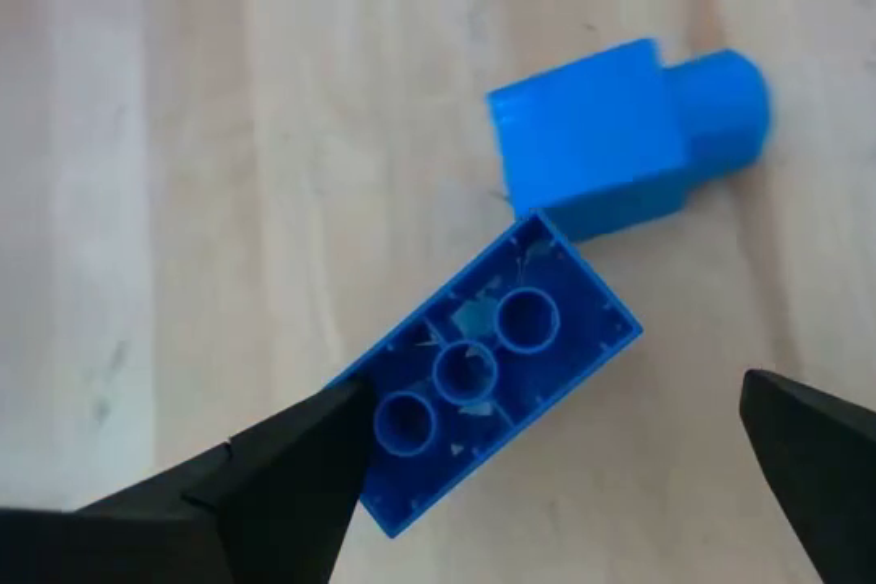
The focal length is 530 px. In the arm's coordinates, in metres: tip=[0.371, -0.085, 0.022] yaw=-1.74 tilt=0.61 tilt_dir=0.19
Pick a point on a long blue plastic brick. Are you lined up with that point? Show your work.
Long blue plastic brick: at (489, 377)
Spot straight below the gripper: (555, 389)
Error right in the image ≈ -0.012 m
Error up in the image ≈ 0.002 m
Image right, in the arm's axes = (cos(yaw), sin(yaw)) = (cos(-1.74), sin(-1.74)) = (-0.168, -0.986)
Image up, in the arm's axes = (-sin(yaw), cos(yaw)) = (0.986, -0.168)
Move = error right × image right + error up × image up = -0.012 × (-0.168, -0.986) + 0.002 × (0.986, -0.168) = (0.004, 0.011) m
Target = tip + move = (0.371, -0.085) + (0.004, 0.011) = (0.375, -0.074) m
Length of the move = √(0.004² + 0.011²) = 0.012 m
Lined up (within 0.02 m)? 0.012 < 0.02, so yes
